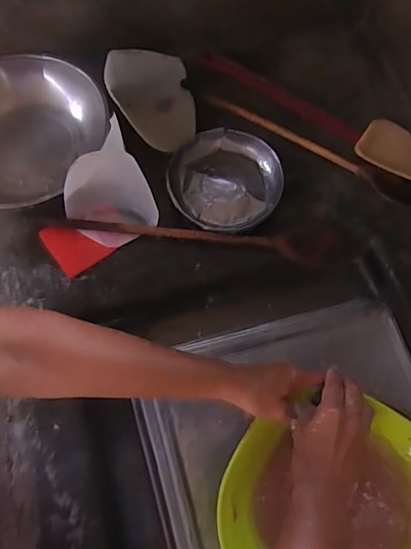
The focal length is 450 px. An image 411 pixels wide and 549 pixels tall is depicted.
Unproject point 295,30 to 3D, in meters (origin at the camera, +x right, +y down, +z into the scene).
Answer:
(0.146, -0.393, 0.730)

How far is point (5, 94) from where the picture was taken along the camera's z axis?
25.30 inches

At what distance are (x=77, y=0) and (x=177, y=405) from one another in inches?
21.85

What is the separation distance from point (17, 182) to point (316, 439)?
1.684ft

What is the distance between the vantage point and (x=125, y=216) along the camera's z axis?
62.1 cm

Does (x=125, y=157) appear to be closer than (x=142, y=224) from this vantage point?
Yes

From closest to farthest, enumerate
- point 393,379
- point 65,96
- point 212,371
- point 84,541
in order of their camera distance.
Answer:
point 212,371 → point 84,541 → point 393,379 → point 65,96

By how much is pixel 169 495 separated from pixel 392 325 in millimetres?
361

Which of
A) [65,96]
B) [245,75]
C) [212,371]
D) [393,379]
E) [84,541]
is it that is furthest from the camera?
[245,75]

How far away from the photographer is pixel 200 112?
720 millimetres

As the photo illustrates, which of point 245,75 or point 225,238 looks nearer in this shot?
point 225,238

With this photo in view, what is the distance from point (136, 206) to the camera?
0.610 meters

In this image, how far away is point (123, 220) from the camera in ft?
2.041

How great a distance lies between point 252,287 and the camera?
64.5 cm

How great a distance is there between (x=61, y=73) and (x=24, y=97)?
2.53 inches

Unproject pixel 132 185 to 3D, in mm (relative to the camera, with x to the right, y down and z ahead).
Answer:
(-94, -115, 586)

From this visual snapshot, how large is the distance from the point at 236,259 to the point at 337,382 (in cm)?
20.8

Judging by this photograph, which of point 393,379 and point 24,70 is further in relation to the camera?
point 24,70

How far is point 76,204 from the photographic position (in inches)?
23.66

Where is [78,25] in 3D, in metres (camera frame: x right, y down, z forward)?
(-0.178, -0.349, 0.635)

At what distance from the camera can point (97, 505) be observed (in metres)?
0.512

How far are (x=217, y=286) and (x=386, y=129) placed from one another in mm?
338

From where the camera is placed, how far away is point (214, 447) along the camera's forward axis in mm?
551
